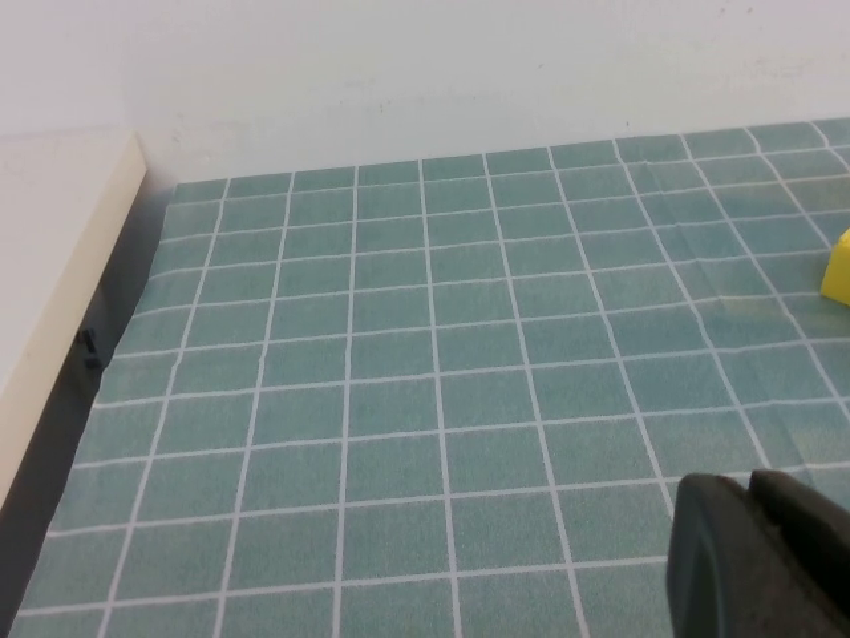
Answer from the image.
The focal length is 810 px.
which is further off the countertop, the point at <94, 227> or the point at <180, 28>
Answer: The point at <180, 28>
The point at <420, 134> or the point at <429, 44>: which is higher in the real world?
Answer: The point at <429, 44>
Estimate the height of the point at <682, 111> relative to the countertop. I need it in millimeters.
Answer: 16 mm
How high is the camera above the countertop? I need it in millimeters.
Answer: 294 mm
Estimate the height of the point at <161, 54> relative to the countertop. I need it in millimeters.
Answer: 97 mm
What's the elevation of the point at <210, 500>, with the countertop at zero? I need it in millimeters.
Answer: 0 mm
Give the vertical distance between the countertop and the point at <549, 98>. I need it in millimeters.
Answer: 38 mm
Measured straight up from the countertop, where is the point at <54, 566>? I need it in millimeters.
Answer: 0 mm
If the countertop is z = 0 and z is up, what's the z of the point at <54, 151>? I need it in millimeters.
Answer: 45 mm
